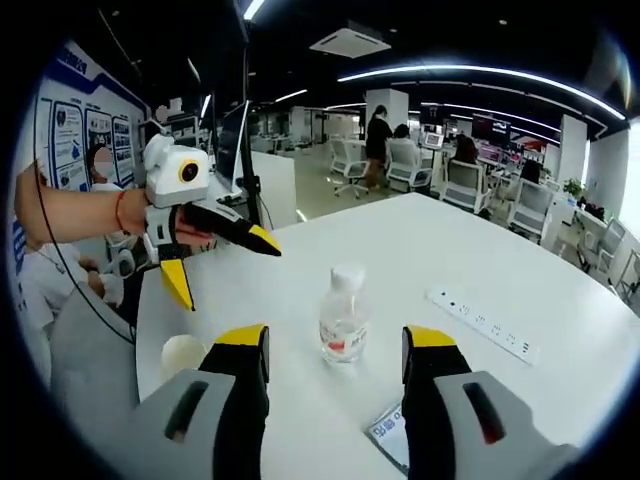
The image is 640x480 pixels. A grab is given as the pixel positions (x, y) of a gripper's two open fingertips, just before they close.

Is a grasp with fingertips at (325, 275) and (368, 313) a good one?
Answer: Yes

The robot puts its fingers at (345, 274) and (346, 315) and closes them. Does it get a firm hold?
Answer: Yes

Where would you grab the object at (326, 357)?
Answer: [[322, 297], [370, 293]]

